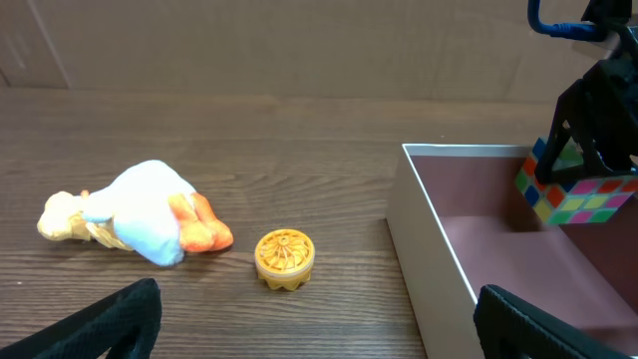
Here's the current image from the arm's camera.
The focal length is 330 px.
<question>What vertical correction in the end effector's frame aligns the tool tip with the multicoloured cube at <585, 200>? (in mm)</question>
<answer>down 58 mm</answer>
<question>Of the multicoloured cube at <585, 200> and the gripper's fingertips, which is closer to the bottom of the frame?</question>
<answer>the gripper's fingertips</answer>
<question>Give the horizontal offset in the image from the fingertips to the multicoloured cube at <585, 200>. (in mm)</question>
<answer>right 218 mm</answer>
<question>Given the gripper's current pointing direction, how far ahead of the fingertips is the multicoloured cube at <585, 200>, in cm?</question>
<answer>about 15.9 cm</answer>
